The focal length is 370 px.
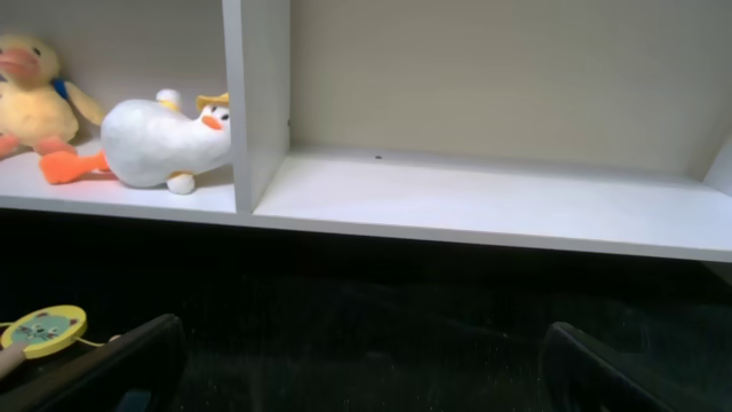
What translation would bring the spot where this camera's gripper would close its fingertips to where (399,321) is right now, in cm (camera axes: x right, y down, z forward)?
(3.3, 8.1, 27.3)

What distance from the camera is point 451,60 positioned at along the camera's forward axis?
0.465m

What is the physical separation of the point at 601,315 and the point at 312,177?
0.345 m

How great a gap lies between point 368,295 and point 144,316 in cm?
21.5

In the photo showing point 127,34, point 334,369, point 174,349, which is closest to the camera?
point 174,349

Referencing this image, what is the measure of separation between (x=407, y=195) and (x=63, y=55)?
459 millimetres

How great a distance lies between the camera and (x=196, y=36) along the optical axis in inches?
17.55

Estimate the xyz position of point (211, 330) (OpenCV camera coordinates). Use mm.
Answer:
(-143, 111, 342)

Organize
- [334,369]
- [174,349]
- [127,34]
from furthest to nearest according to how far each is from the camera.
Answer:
[127,34]
[334,369]
[174,349]

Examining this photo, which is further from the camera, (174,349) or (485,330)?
(485,330)

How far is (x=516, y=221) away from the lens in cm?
37.0

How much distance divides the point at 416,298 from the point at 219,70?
364 mm

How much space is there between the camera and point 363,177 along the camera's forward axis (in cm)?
43.0

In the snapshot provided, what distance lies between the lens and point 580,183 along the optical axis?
46.0cm

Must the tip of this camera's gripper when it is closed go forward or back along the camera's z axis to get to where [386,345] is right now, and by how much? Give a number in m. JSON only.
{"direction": "forward", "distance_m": 0.247}

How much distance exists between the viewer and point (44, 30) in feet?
1.467

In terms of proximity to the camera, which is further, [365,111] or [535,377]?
[365,111]

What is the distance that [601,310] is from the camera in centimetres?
40.1

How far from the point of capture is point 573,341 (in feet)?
0.277

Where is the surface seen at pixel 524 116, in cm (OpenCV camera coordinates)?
(21.0, -12.5, 49.5)

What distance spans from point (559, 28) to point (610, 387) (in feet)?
1.604

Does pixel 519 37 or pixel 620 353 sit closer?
pixel 620 353

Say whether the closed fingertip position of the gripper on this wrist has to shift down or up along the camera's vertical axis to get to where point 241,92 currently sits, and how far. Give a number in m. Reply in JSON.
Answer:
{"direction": "up", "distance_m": 0.124}

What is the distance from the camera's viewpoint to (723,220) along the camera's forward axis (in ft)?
1.333

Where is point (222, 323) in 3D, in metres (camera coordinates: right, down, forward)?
(-0.135, 0.107, 0.350)

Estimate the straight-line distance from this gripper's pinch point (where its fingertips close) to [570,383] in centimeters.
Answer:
4.9

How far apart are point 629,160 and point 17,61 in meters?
0.765
